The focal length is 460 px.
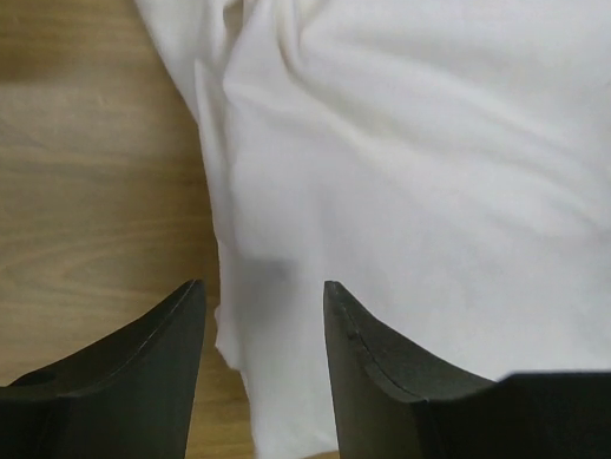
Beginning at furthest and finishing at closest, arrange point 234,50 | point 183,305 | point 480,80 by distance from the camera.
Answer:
point 480,80 → point 234,50 → point 183,305

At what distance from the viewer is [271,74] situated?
0.160 m

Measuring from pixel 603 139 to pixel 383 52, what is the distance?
0.106m

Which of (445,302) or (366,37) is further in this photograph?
(445,302)

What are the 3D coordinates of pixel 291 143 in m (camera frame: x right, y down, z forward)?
(-0.005, -0.031, 0.165)

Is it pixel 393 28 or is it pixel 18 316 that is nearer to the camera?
pixel 393 28

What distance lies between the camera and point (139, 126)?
184mm

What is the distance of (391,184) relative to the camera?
0.591 ft

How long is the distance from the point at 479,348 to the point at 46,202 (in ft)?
0.626

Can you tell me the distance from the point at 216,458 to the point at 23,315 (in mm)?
117

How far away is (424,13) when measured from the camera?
16.1cm

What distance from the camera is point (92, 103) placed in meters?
0.178

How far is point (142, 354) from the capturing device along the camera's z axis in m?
0.085

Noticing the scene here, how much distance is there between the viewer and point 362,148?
0.175 m

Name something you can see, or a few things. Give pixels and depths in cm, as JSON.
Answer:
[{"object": "shirt", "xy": [433, 157], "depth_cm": 18.3}]

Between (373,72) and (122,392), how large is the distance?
0.448 feet

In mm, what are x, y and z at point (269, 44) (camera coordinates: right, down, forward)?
(-12, -63, 157)

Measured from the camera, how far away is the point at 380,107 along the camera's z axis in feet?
0.560
